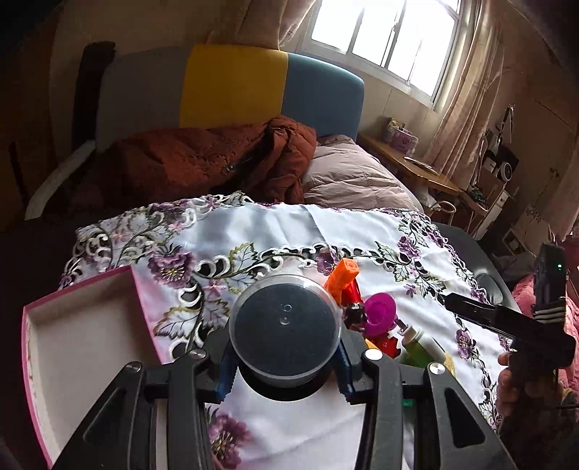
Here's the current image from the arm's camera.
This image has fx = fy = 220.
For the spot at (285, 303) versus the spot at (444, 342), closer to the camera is the spot at (285, 303).
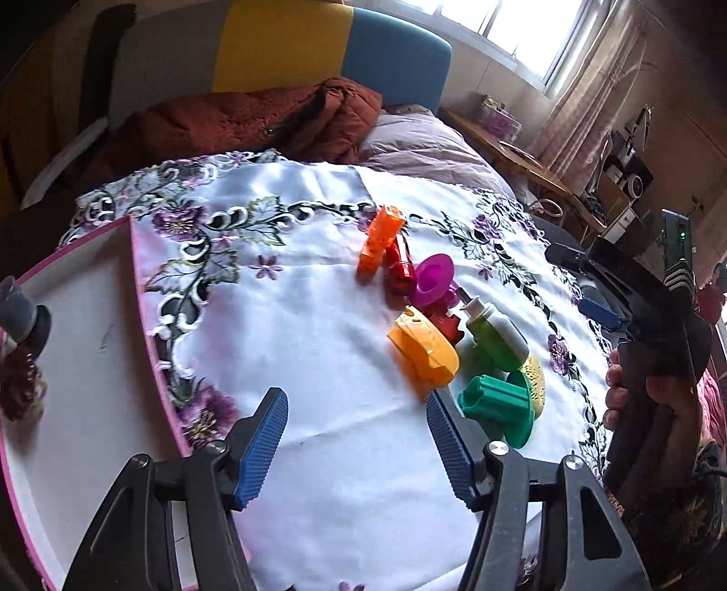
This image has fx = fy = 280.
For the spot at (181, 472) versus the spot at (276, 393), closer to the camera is the spot at (181, 472).
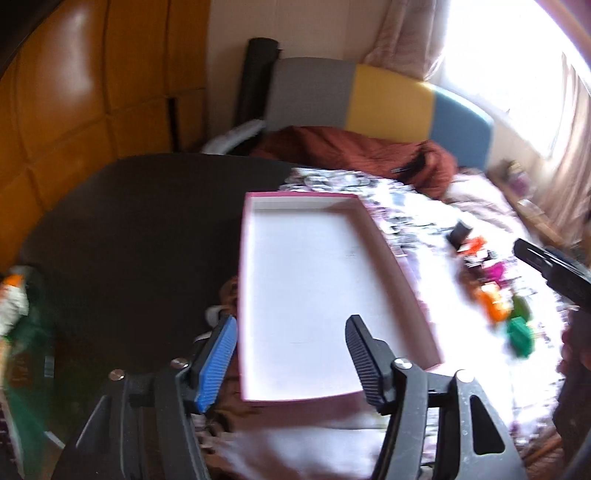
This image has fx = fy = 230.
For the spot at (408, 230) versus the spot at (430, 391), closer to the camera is the spot at (430, 391).
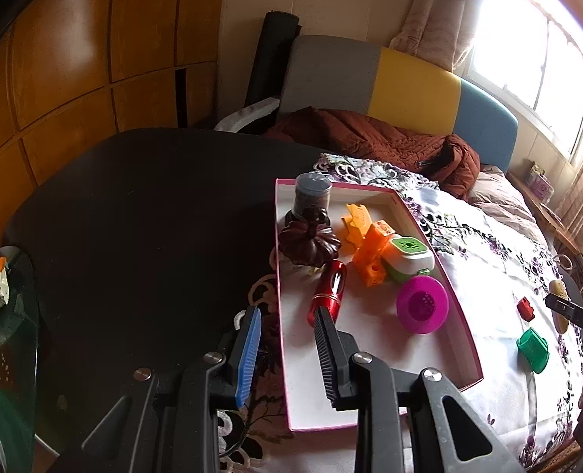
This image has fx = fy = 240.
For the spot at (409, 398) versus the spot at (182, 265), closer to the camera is the spot at (409, 398).
